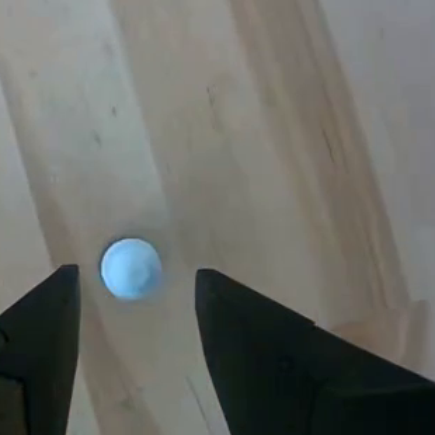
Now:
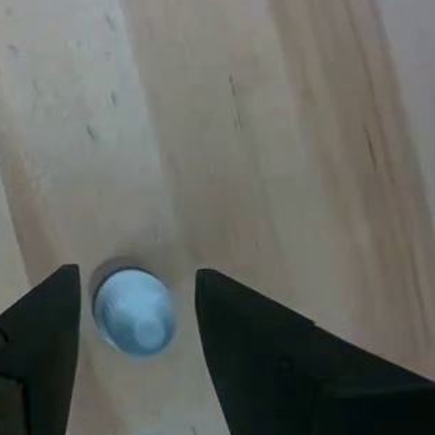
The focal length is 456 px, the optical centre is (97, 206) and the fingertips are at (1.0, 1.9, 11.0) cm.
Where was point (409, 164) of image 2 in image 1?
[361, 158]
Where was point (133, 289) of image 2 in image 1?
[133, 253]
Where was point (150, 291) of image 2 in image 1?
[147, 255]
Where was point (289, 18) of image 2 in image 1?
[254, 40]
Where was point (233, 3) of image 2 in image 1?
[208, 31]
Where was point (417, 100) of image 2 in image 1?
[366, 103]
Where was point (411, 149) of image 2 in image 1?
[363, 144]
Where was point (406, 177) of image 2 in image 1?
[359, 168]
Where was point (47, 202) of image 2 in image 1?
[63, 194]
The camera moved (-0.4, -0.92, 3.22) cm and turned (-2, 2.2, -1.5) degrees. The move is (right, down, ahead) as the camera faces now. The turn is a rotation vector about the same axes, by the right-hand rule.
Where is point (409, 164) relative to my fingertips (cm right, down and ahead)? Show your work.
In image 1: (361, 158)
Lens distortion: small
Corrected for the turn = (361, 158) rotated by (2, -2.2, 1.5) degrees = (340, 150)
Shift in x = 340 − 409 = -69 px
Pixels from centre = 340 − 97 = 243 px
Depth = (focal length × move right − pixels from centre × move ahead) ÷ shift = (456 × (-0.4) − 243 × 3.22) ÷ (-69) = (-182.4 − 782.46) ÷ (-69) = -964.86 ÷ (-69) = 14.0 cm
Right of the camera = (x − centre x) × depth ÷ focal length = (409 − 97) × 14.0 ÷ 456 = 9.6 cm
Down from the camera = (y − centre y) × depth ÷ focal length = (164 − 206) × 14.0 ÷ 456 = -1.3 cm
Offset = (right, down, depth) − fingertips = (9.6, -1.3, 14.0) − (1.0, 1.9, 11.0) = (8.6, -3.2, 3.0) cm
Between the fingers? no
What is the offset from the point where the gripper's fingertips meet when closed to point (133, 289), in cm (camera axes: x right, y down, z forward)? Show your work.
In image 1: (133, 253)
Lens distortion: small
Corrected for the turn = (133, 253) rotated by (2, -2.2, 1.5) degrees = (114, 238)
Shift in y = 238 − 289 = -51 px
Pixels from centre = 238 − 206 = 32 px
Depth = (focal length × move down − pixels from centre × move ahead) ÷ shift = (456 × (-0.92) − 32 × 3.22) ÷ (-51) = (-419.52 − 103.04) ÷ (-51) = -522.56 ÷ (-51) = 10.2 cm
Right of the camera = (x − centre x) × depth ÷ focal length = (133 − 97) × 10.2 ÷ 456 = 0.8 cm
Down from the camera = (y − centre y) × depth ÷ focal length = (289 − 206) × 10.2 ÷ 456 = 1.9 cm
Offset = (right, down, depth) − fingertips = (0.8, 1.9, 10.2) − (1.0, 1.9, 11.0) = (-0.2, 0.0, -0.8) cm
Between the fingers? yes
